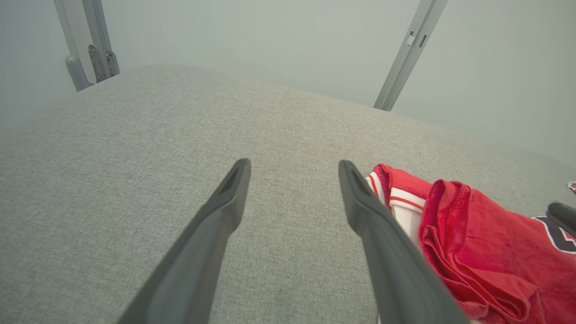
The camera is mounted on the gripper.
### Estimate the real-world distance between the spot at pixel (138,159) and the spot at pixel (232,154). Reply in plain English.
The spot at pixel (232,154) lies at a distance from the spot at pixel (138,159) of about 9.7 cm.

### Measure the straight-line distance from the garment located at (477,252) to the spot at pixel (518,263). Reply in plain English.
Straight-line distance, the garment located at (477,252) to the spot at pixel (518,263): 3.5 cm.

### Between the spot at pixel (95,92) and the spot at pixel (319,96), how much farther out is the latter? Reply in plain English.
From the camera, the spot at pixel (319,96) is more distant than the spot at pixel (95,92) by 13.6 cm.

